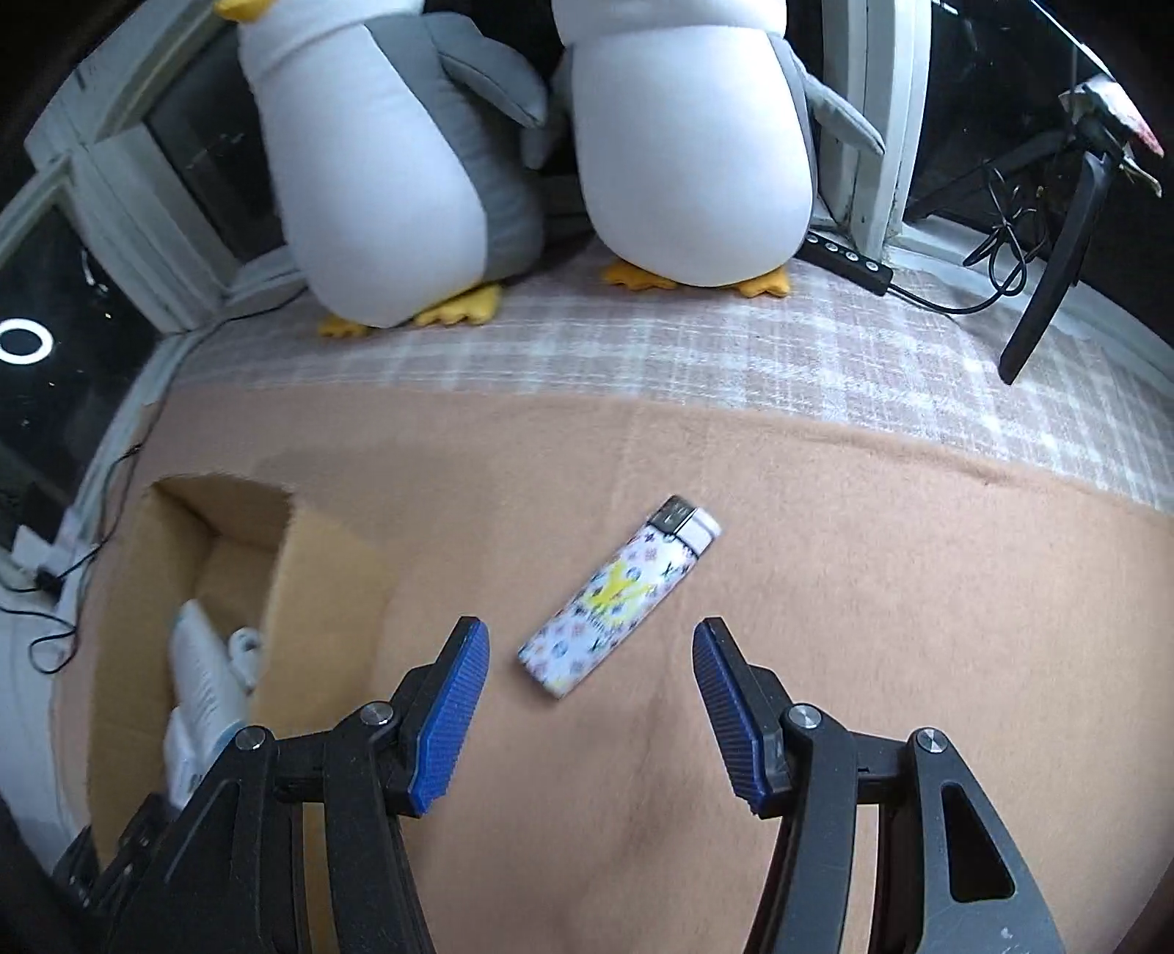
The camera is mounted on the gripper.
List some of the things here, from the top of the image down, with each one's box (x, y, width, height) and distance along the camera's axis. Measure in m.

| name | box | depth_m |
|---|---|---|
| black power strip | [795, 232, 99, 64] | 0.203 |
| white patterned lighter | [519, 496, 202, 202] | 0.153 |

